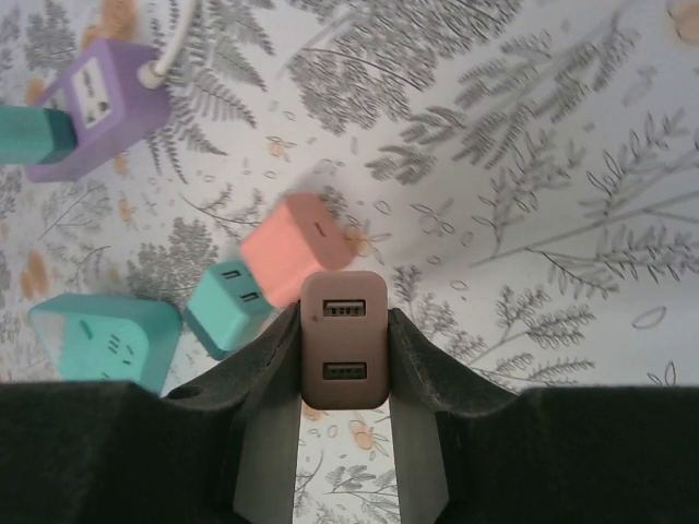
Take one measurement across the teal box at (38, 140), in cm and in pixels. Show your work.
True size: about 3.6 cm
Edges: (38, 107), (38, 163)
Size in the image = 163 - 107 = 56 px
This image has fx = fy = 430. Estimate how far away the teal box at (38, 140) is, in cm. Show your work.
Distance = focal length * true size / size in the image = 430 * 3.6 / 56 = 27.6 cm
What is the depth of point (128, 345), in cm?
29.5
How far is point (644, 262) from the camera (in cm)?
14.6
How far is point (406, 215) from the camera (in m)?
0.193
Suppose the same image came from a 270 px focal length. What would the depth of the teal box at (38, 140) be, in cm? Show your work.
Distance = focal length * true size / size in the image = 270 * 3.6 / 56 = 17.4 cm
